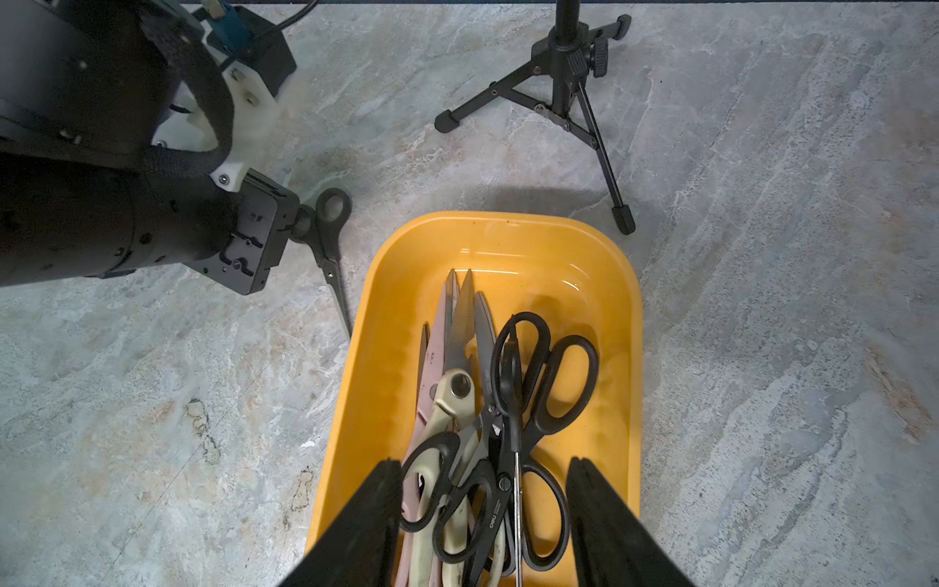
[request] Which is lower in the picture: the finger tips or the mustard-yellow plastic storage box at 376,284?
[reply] the finger tips
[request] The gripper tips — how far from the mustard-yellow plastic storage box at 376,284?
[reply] 0.141 meters
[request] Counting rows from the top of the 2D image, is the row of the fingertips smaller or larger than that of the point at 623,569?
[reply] smaller
